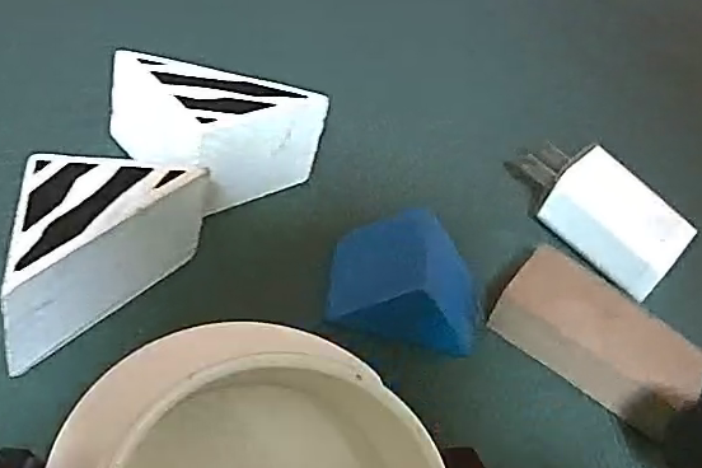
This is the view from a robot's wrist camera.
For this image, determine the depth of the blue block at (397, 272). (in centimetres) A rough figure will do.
19 centimetres
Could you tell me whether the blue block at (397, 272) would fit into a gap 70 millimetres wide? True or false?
true
